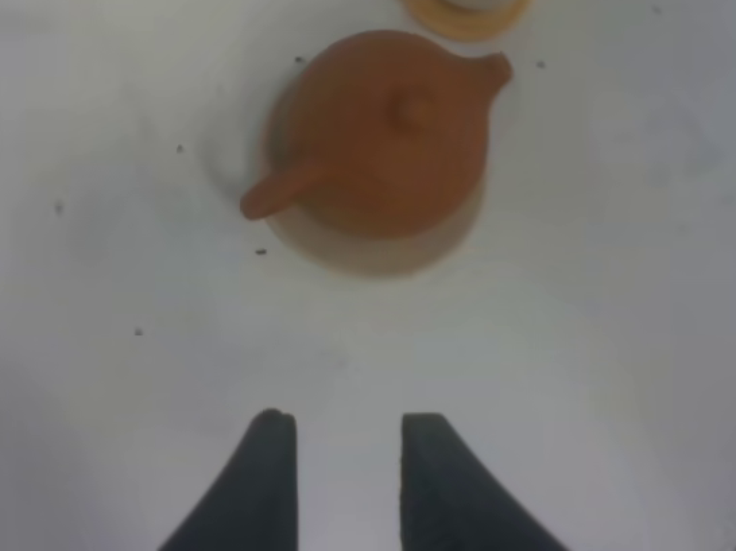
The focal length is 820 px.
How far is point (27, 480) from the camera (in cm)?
32.5
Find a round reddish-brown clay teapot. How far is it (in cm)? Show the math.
Location: (379, 139)
Edge pixels: (281, 115), (484, 161)
Span in the image = sqrt((484 - 281)^2 + (161 - 115)^2) = 208 px
Physical span: about 8.9 cm
Distance = focal length * physical span / span in the image = 820 * 8.9 / 208 = 35.1 cm
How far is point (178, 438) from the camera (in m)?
0.335
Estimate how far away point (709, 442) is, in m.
0.368
